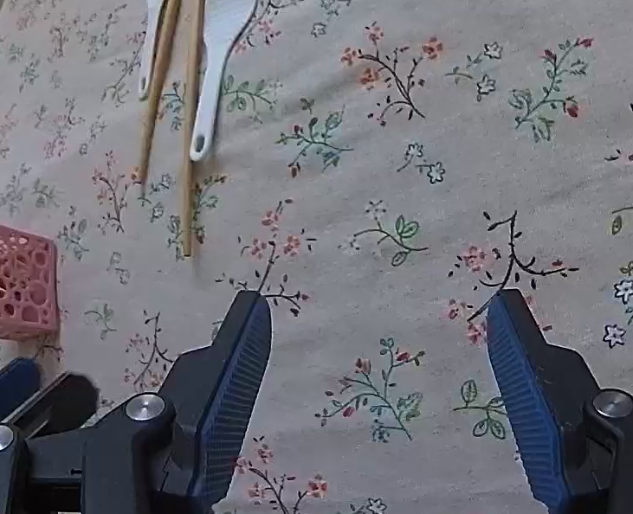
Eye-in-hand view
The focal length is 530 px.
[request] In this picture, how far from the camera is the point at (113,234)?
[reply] 13.1in
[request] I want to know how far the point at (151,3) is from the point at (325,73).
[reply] 7.7in
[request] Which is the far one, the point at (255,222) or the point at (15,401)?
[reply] The point at (255,222)
